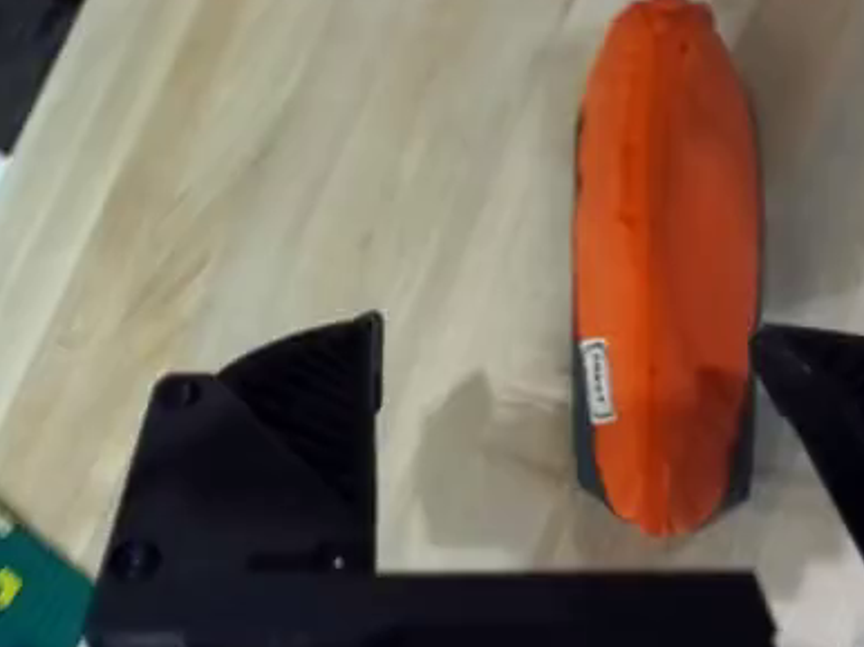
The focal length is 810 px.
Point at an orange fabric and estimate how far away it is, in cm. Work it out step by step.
Position in the image: (665, 218)
Edge pixels: (576, 261), (757, 261)
Size in pixels = 757 - 576 = 181 px
True size ≈ 7.8 cm
Distance = focal length × true size / size in pixels = 810 × 7.8 / 181 = 34.9 cm
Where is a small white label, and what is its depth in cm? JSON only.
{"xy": [592, 348], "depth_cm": 34.8}
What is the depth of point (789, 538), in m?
0.370
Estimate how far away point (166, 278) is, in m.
0.491
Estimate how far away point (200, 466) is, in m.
0.140
